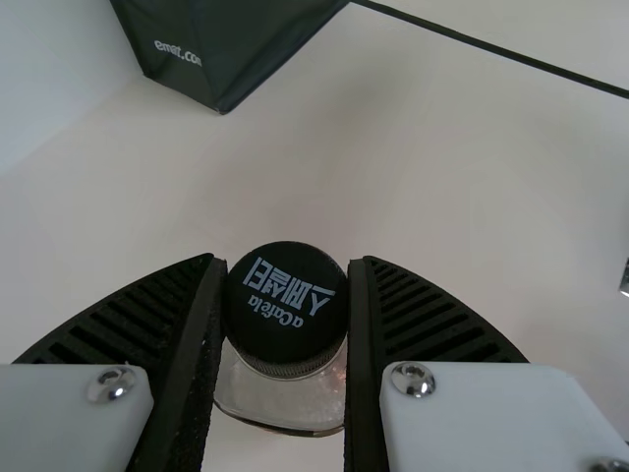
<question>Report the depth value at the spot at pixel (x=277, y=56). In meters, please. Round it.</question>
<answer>Close to 0.47 m.</answer>
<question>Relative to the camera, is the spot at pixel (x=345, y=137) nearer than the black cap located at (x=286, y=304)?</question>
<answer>No.</answer>
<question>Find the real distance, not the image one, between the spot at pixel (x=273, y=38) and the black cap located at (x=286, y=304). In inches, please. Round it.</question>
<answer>I get 17 in.</answer>
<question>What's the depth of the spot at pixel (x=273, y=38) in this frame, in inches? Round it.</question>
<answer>It's about 18 in away.</answer>
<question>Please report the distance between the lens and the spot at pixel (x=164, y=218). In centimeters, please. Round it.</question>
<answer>Roughly 37 cm from the viewpoint.</answer>
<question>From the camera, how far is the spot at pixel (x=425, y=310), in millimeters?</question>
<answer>Roughly 95 mm from the viewpoint.</answer>
